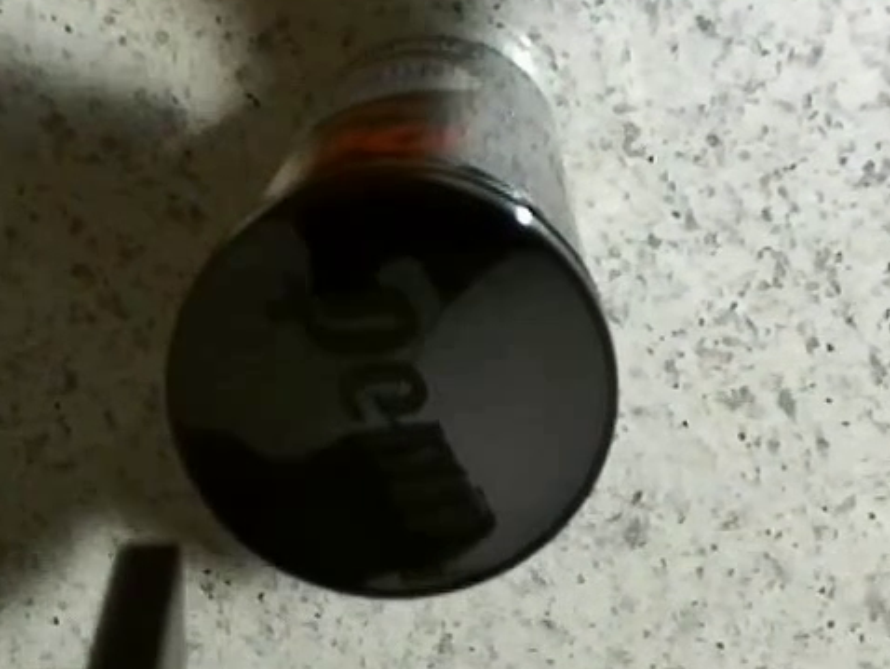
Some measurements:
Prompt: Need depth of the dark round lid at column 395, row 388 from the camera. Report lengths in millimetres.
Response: 230 mm or so.

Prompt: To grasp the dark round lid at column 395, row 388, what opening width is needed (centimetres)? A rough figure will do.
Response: I'd estimate 8 cm.

